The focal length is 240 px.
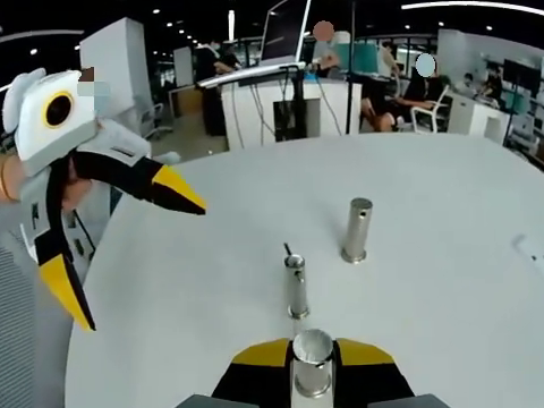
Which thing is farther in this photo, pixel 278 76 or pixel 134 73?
pixel 134 73

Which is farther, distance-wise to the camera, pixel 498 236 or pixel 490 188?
pixel 490 188

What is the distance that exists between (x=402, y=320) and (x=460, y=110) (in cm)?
348.3

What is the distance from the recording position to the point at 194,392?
130mm

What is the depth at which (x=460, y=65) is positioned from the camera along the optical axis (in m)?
3.241

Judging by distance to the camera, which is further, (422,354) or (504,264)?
(504,264)

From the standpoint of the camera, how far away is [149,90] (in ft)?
11.410

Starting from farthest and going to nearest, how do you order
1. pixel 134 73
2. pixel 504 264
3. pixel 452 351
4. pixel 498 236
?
pixel 134 73
pixel 498 236
pixel 504 264
pixel 452 351

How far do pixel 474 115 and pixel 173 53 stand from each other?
4.849 meters

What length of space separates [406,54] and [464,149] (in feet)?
15.714

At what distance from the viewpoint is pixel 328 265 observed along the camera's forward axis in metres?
0.224

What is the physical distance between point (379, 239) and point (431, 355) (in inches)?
5.59

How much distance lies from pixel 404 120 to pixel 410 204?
2.023 m

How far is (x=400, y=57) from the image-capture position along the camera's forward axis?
12.107ft

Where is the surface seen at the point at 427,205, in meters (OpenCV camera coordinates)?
(0.221, -0.003, 0.291)

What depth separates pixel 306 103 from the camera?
2.064m

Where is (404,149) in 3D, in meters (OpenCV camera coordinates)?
(0.295, -0.134, 0.479)

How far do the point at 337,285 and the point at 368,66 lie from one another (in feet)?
5.685

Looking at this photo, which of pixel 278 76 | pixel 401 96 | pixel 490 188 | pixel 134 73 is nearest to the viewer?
pixel 490 188

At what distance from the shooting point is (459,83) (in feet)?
10.476

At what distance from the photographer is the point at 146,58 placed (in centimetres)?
327.8

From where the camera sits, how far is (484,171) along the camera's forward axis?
384mm

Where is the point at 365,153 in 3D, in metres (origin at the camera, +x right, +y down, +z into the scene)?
(0.186, -0.106, 0.454)
